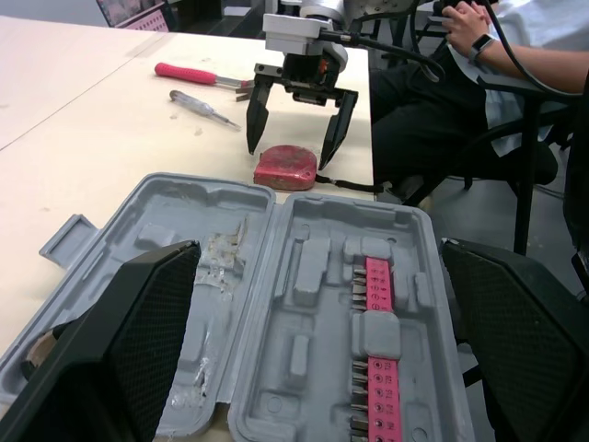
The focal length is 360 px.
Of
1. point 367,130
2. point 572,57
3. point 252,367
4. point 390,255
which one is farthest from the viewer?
point 572,57

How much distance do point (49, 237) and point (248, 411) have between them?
219 mm

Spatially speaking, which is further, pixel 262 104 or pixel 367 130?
pixel 367 130

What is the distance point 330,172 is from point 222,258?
6.09 inches

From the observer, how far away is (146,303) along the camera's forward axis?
0.07m

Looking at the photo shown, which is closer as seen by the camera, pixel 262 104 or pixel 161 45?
pixel 262 104

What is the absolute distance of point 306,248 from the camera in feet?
0.86

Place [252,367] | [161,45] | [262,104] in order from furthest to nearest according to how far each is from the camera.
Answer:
[161,45] > [262,104] > [252,367]

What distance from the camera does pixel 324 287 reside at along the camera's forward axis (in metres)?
0.24

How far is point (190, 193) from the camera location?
315mm

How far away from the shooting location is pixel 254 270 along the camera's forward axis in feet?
0.82

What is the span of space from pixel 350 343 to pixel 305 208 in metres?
0.12

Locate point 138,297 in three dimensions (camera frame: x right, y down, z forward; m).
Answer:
(-0.028, 0.013, 0.066)

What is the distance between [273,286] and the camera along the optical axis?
23.5cm

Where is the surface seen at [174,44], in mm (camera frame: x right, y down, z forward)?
(-219, -330, 665)

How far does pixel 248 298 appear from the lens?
0.23 metres

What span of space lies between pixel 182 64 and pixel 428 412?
585mm

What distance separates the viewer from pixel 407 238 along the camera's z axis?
0.29 metres

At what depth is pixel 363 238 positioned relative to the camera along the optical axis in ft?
0.90

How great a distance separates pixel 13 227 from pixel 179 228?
14.1cm

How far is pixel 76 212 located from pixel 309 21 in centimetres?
24.6

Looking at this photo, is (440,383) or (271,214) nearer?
(440,383)

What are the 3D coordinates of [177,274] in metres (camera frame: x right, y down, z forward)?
(-0.026, 0.012, 0.082)
